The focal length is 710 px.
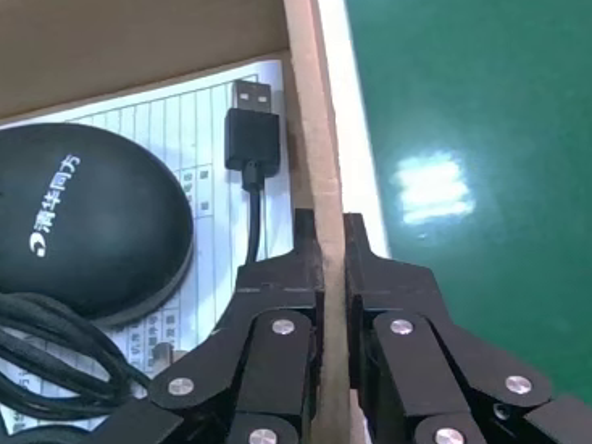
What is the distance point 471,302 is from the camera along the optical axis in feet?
2.708

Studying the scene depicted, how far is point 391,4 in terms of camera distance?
100.9cm

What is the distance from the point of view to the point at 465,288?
0.833 m

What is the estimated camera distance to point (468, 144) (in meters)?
0.906

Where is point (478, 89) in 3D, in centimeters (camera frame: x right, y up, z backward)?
(24.1, 17.5, -93.4)

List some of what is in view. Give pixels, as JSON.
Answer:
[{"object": "black mouse", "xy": [71, 222]}, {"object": "USB plug", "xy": [250, 121]}]

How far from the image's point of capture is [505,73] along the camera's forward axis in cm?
93.7

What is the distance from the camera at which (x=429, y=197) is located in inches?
34.82

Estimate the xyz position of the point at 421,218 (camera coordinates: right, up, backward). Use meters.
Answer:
(0.156, 0.004, -0.876)

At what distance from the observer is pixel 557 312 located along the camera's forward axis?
807 millimetres

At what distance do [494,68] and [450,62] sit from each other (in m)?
0.058

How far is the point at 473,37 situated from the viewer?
38.06 inches
